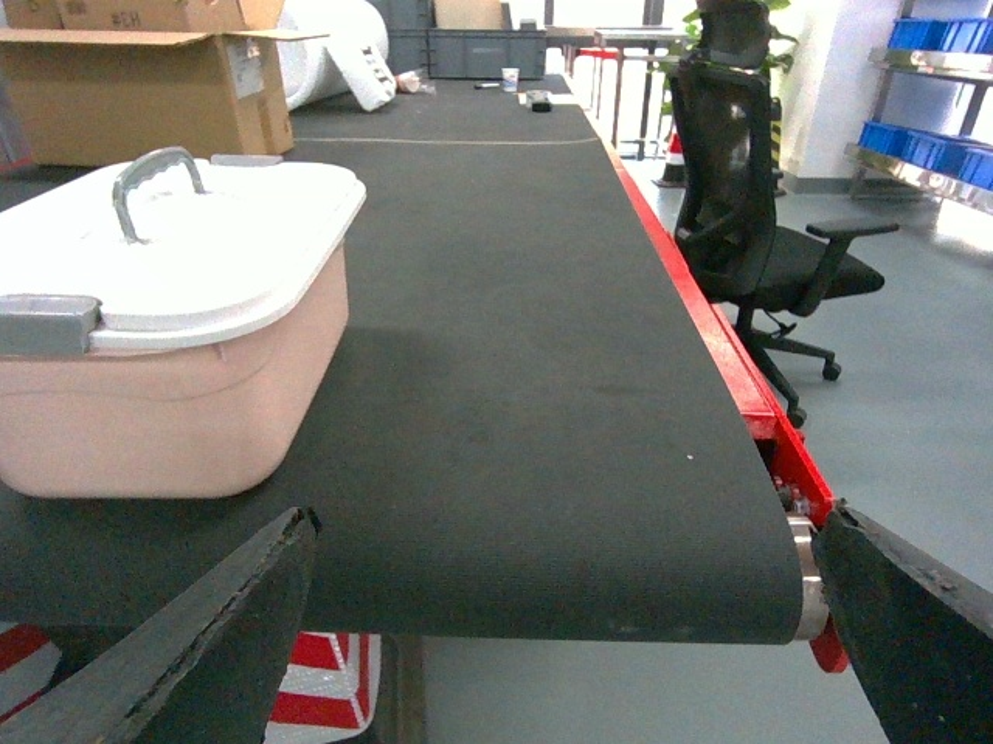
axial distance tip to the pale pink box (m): 0.216
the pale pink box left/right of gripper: left
